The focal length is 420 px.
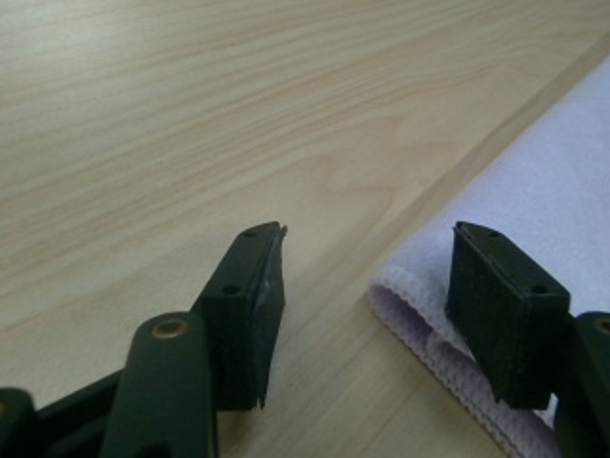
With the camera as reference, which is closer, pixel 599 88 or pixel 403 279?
pixel 403 279

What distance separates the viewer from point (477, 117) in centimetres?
17.9

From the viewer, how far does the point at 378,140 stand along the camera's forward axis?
0.154 m

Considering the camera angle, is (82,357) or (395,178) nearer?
(82,357)

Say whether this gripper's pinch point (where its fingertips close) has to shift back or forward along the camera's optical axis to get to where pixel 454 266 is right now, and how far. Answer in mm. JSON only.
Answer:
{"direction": "back", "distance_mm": 23}

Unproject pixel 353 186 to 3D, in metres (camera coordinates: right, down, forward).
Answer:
(0.017, -0.015, 0.140)

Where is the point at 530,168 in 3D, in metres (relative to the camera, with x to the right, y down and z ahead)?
(0.081, -0.021, 0.142)

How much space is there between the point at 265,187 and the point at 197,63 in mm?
56

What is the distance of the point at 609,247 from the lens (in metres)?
0.130

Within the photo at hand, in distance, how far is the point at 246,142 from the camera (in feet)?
0.450

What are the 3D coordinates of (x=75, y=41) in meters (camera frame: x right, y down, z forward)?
(-0.075, -0.062, 0.139)

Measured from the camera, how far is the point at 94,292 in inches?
4.00

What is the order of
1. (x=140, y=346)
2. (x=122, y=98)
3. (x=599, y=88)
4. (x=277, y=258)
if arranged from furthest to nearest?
(x=599, y=88)
(x=122, y=98)
(x=277, y=258)
(x=140, y=346)

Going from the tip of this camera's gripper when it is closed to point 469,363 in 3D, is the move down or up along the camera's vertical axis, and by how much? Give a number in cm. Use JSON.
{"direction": "down", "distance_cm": 2.4}

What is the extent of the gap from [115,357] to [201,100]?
0.086m

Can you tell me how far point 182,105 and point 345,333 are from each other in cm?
8.9

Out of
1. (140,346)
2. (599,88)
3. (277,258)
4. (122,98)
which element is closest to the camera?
(140,346)

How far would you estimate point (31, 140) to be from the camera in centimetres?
11.7

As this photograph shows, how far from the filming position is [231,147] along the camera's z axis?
0.441ft

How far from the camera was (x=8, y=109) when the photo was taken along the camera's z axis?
121 millimetres

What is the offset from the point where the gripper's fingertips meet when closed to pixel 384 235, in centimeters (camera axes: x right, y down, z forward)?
(1.0, -0.5, 2.0)

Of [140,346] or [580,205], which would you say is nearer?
[140,346]

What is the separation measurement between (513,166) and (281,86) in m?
0.089

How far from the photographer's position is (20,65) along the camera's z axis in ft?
0.423

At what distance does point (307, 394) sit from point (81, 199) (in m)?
0.078

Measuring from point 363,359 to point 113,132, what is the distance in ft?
0.320

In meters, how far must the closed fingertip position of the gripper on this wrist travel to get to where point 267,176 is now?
0.042
